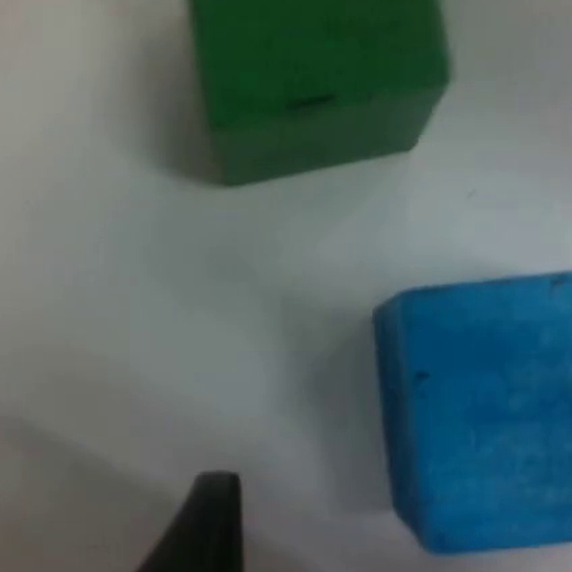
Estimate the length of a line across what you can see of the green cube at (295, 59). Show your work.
Real size ≈ 4.9 cm
Edge pixels: (199, 76), (445, 34)
Size in the image = √((445 - 199)² + (76 - 34)²) = 250 px
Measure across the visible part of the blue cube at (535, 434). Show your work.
Real size ≈ 4.9 cm
Edge pixels: (518, 278), (547, 543)
Size in the image = √((547 - 518)² + (543 - 278)²) = 267 px
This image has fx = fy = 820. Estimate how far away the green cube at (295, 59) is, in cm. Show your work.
Depth = focal length × real size / size in the image = 820 × 4.9 / 250 = 16.1 cm
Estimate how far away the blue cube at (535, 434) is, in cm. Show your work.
Depth = focal length × real size / size in the image = 820 × 4.9 / 267 = 15.0 cm
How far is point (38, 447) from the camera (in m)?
0.204
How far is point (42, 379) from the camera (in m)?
0.206
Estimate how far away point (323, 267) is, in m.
0.206
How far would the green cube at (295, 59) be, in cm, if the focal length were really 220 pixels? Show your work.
Depth = focal length × real size / size in the image = 220 × 4.9 / 250 = 4.3 cm
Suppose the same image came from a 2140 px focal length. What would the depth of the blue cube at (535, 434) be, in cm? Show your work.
Depth = focal length × real size / size in the image = 2140 × 4.9 / 267 = 39.3 cm
